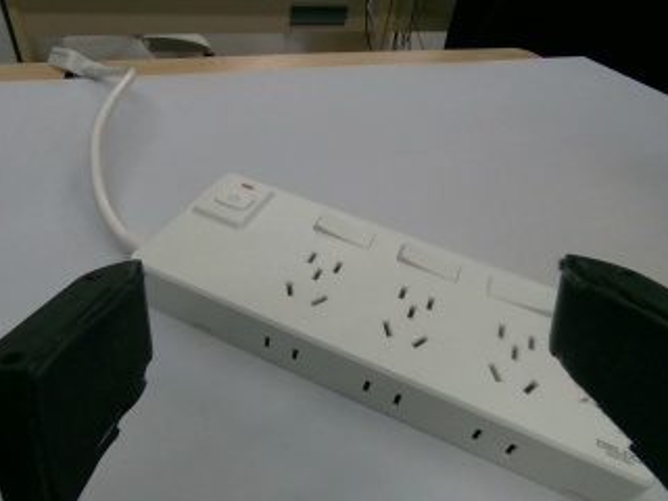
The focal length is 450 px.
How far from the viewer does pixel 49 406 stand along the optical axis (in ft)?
0.19

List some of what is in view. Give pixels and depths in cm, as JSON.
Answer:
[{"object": "strip", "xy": [383, 335], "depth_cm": 18.4}]

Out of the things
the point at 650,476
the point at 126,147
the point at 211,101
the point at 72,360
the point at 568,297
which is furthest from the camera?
the point at 211,101

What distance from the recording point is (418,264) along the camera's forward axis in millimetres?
218

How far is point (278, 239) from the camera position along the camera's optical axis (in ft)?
0.71

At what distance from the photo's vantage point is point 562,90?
1.713 feet

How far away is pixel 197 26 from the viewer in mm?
1337

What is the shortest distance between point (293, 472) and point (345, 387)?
3.9 centimetres

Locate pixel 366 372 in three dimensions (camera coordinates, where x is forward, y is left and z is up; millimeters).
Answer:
(175, -12, -47)

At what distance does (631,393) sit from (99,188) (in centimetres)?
23.9

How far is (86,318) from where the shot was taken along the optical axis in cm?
6.8

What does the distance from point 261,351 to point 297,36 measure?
155.5 centimetres

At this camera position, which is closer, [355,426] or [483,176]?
[355,426]

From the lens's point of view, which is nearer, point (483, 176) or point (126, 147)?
point (126, 147)

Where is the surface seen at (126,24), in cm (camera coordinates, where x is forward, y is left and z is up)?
(122.8, 58.4, 63.7)

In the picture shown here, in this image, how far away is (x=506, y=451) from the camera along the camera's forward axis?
17.2cm

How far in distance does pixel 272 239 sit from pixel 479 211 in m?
0.16

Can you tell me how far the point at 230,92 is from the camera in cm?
38.6
